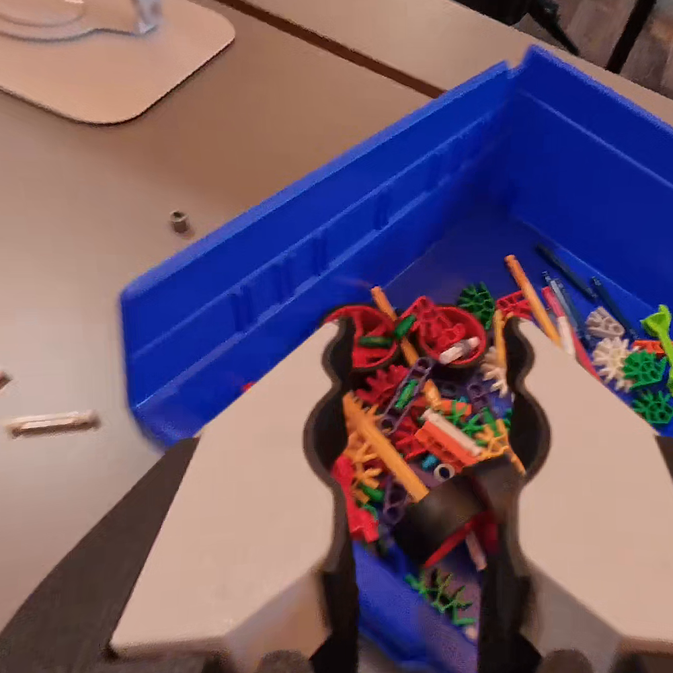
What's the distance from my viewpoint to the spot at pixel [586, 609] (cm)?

5.9 cm.

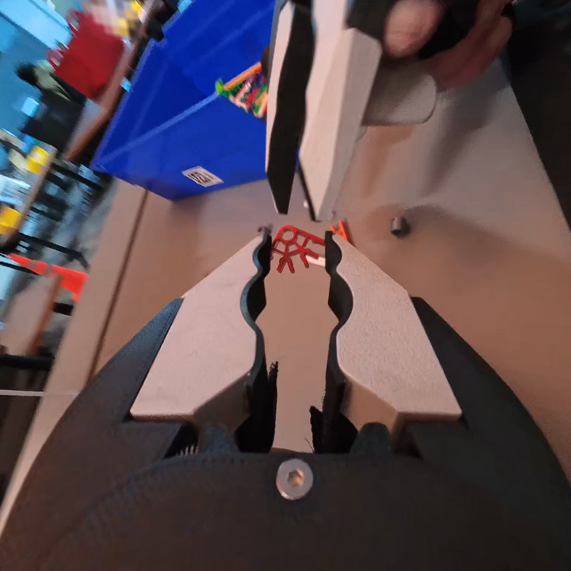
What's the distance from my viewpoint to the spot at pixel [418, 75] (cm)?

11.9 cm.

